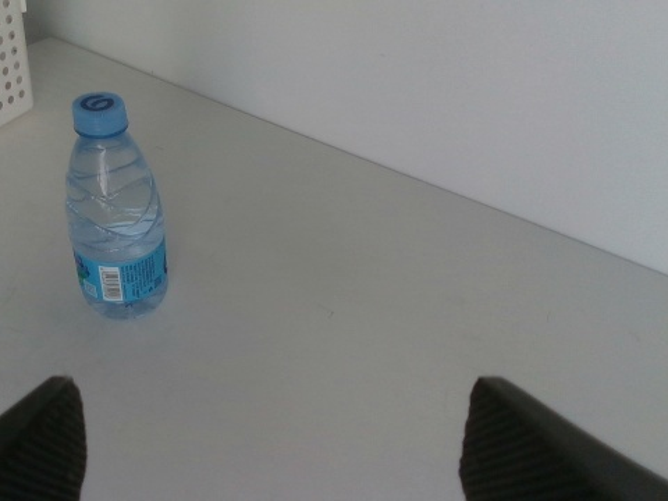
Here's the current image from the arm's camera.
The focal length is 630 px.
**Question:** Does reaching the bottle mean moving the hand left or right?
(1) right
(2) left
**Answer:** (2) left

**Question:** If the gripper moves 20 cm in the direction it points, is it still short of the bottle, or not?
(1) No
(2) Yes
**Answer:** (2) Yes

